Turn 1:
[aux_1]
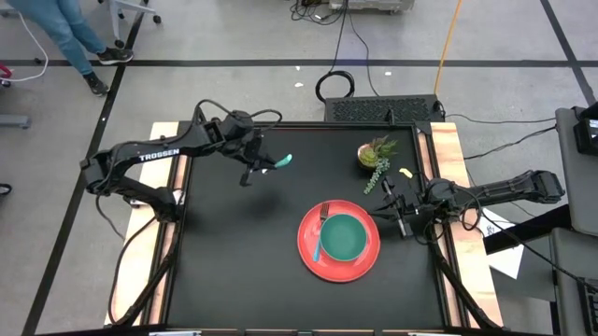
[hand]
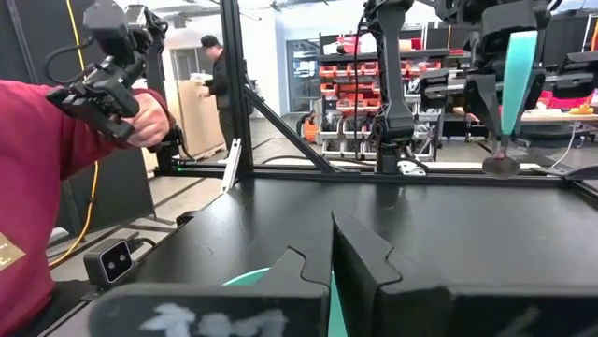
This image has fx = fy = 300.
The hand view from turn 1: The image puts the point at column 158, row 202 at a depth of 272 cm.
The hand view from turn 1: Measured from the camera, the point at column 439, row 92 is 40 cm away.
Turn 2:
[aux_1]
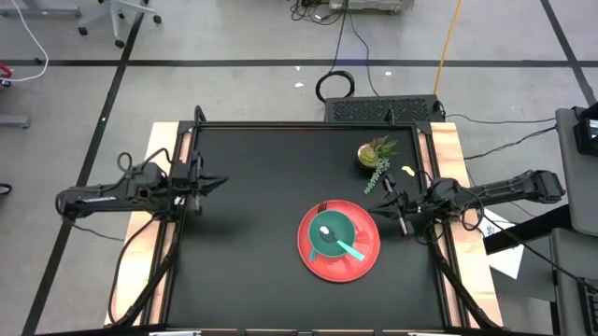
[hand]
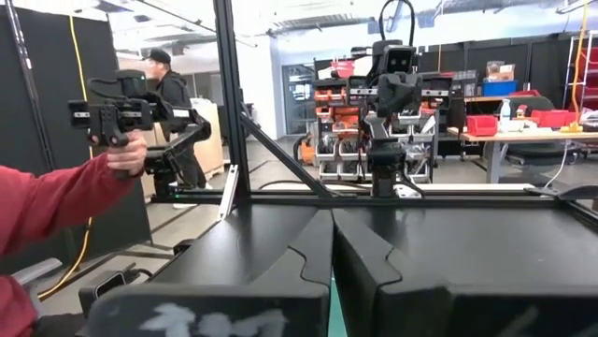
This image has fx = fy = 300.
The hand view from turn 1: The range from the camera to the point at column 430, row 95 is 41 cm.
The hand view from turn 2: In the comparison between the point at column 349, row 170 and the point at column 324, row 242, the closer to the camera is the point at column 324, row 242.
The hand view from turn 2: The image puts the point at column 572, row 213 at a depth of 59 cm.
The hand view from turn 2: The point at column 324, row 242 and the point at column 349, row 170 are 229 cm apart.
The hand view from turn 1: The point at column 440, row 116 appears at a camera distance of 216 cm.
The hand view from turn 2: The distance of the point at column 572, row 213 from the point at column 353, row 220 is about 73 cm.
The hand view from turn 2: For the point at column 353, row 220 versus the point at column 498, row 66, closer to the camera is the point at column 353, row 220.
